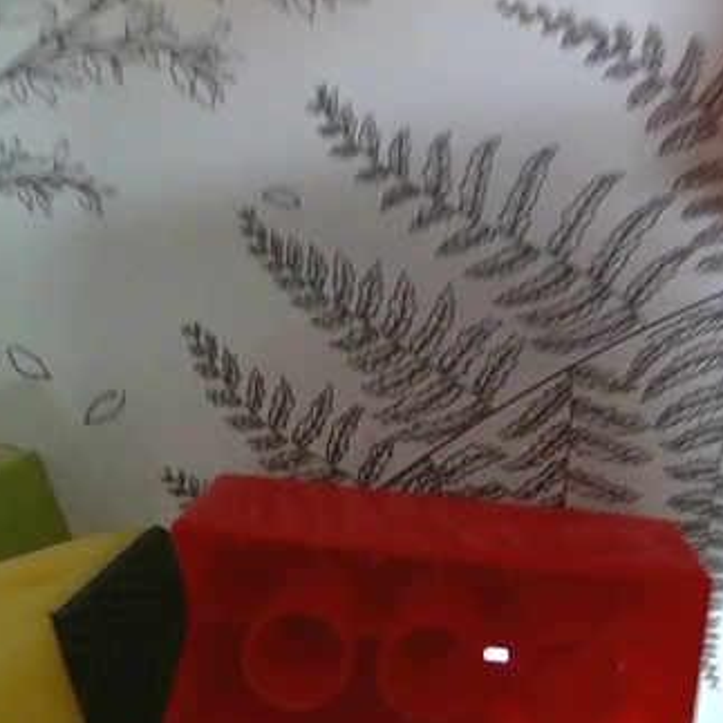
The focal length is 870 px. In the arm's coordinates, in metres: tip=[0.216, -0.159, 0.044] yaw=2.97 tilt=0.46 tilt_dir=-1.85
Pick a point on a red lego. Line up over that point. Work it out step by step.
Red lego: pixel (386, 636)
Going straight down, the gripper lands at: (505, 553)
Gap right in the picture ≈ -0.014 m
Gap up in the picture ≈ -0.007 m
Picture right, in the arm's axes = (cos(yaw), sin(yaw)) = (cos(2.97), sin(2.97)) = (-0.985, 0.171)
Picture up, in the arm's axes = (-sin(yaw), cos(yaw)) = (-0.171, -0.985)
Move = gap right * picture right + gap up * picture up = -0.014 * (-0.985, 0.171) + (-0.007) * (-0.171, -0.985) = (0.015, 0.005) m
Target = tip + move = (0.216, -0.159) + (0.015, 0.005) = (0.231, -0.154) m
Length of the move = sqrt(0.015^2 + 0.005^2) = 0.016 m
Lined up already (within 0.02 m)? 0.016 < 0.02, so yes
